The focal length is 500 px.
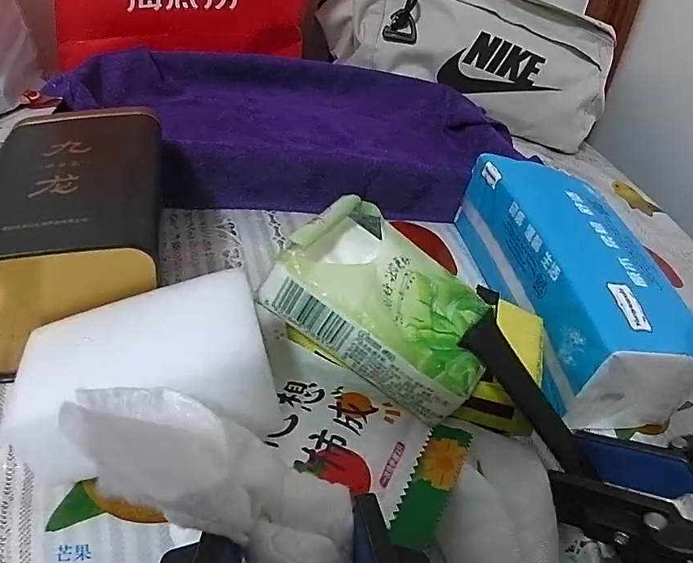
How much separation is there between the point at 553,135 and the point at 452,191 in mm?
299

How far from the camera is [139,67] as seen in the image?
375 mm

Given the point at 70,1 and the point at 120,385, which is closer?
the point at 120,385

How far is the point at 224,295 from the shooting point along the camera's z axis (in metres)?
0.15

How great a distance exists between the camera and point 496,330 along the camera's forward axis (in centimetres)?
16.9

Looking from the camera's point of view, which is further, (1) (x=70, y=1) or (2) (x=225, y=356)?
(1) (x=70, y=1)

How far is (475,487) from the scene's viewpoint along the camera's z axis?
0.471 feet

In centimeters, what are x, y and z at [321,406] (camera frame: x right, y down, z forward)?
(-0.8, 4.0, 15.4)

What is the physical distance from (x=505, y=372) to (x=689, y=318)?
12.9 cm

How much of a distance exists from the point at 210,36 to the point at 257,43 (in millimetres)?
43

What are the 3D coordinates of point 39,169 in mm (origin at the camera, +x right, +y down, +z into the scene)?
(-118, -50, 167)

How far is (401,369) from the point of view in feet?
0.49

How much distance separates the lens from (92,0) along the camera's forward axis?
34.6 centimetres

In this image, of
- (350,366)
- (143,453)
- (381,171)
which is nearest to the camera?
(143,453)

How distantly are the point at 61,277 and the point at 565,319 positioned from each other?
0.652 ft

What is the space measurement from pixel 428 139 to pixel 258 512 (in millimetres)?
381

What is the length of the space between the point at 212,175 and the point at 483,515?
21.3cm

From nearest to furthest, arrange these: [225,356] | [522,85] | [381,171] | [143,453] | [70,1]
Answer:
1. [143,453]
2. [225,356]
3. [381,171]
4. [70,1]
5. [522,85]

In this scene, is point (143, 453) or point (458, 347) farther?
point (458, 347)

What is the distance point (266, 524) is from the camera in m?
0.10

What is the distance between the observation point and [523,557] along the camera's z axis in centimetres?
13.2

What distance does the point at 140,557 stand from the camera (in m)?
0.12

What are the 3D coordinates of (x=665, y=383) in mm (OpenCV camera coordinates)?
(153, 40, 199)
